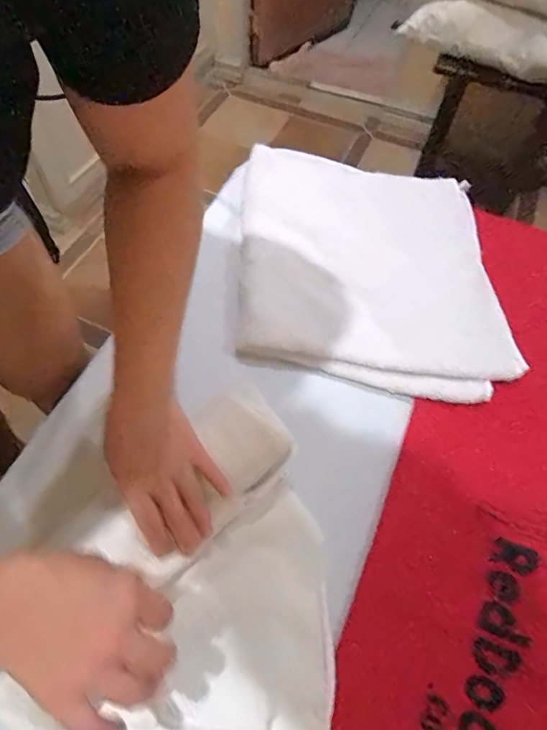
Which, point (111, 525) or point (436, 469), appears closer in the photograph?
point (111, 525)

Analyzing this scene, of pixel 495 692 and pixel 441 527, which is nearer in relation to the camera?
pixel 495 692

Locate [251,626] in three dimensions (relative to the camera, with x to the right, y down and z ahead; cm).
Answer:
(-2.1, 23.7, 44.1)

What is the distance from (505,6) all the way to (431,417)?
0.952 meters

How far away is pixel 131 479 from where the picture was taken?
0.401 meters

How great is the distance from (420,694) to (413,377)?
0.309 meters

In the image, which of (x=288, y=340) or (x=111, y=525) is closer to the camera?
(x=111, y=525)

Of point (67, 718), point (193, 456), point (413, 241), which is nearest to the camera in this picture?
point (67, 718)

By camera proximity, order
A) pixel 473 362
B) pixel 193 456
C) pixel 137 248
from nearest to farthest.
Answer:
pixel 137 248
pixel 193 456
pixel 473 362

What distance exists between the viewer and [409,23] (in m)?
0.990

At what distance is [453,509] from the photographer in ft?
1.745

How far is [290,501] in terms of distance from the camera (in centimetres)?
49.9

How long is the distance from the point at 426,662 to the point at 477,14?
1.183 metres

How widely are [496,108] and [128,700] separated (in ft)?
4.401

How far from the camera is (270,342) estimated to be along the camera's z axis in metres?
0.572

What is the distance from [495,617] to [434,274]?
41.1cm

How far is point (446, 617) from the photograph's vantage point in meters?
0.484

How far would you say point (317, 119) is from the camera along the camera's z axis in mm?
1769

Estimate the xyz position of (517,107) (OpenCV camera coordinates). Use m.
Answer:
(0.579, -0.615, 1.062)

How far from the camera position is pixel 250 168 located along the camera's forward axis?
2.237 ft

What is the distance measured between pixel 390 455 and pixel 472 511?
10.1 centimetres

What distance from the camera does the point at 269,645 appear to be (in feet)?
1.434

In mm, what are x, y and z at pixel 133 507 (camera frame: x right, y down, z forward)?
(-122, 121, 400)
